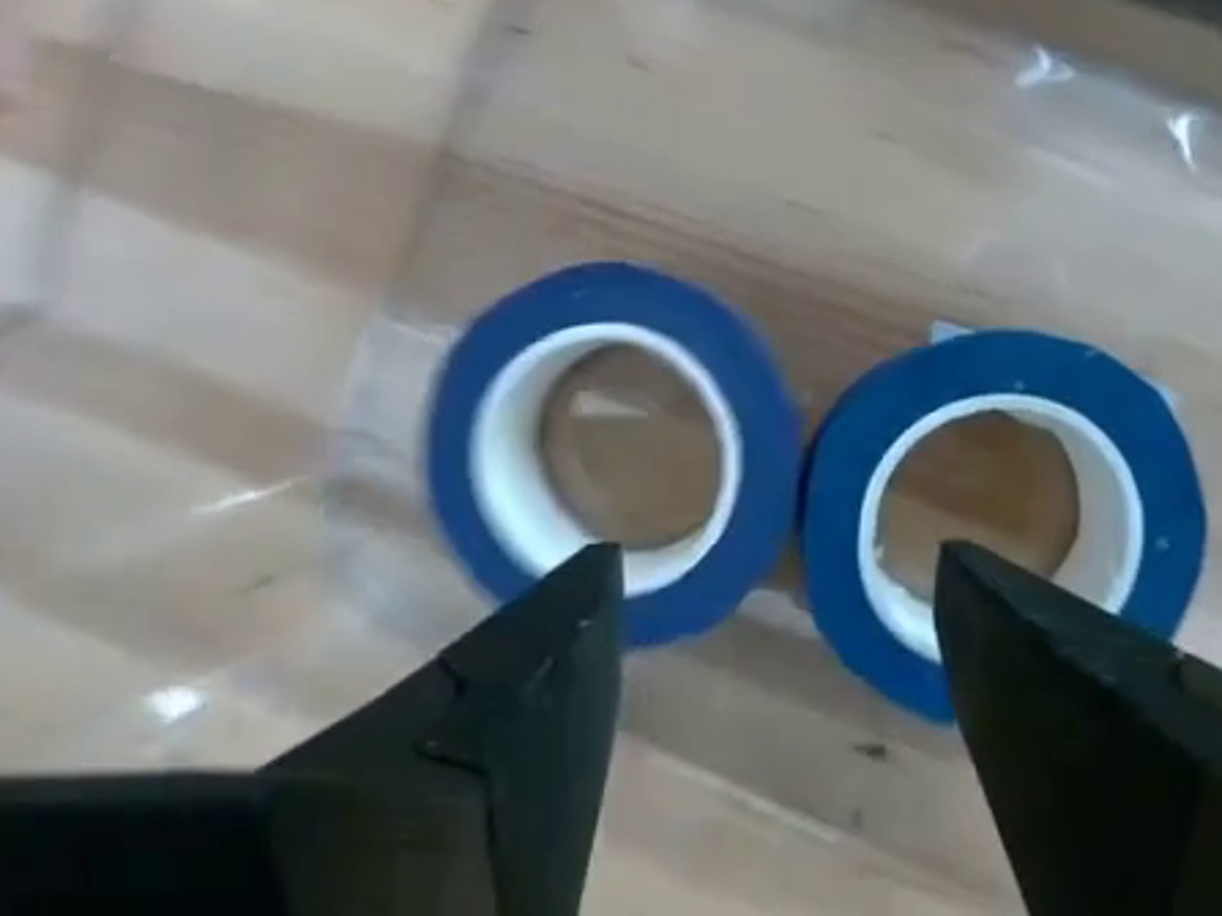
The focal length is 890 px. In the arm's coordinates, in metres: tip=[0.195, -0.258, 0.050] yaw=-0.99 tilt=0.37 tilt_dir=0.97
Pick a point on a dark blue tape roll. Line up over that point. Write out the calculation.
Dark blue tape roll: at (602, 291)
Where the gripper would land: (803, 533)
Offset right in the picture ≈ -0.033 m
Offset up in the picture ≈ 0.039 m
Picture right, in the arm's axes = (cos(yaw), sin(yaw)) = (cos(-0.99), sin(-0.99)) = (0.549, -0.836)
Picture up, in the arm's axes = (-sin(yaw), cos(yaw)) = (0.836, 0.549)
Move = offset right * picture right + offset up * picture up = -0.033 * (0.549, -0.836) + 0.039 * (0.836, 0.549) = (0.014, 0.049) m
New position = tip + move = (0.195, -0.258) + (0.014, 0.049) = (0.209, -0.209) m
Length of the move = sqrt(0.014^2 + 0.049^2) = 0.051 m
Already lined up (within 0.02 m)? 0.051 >= 0.02, so no
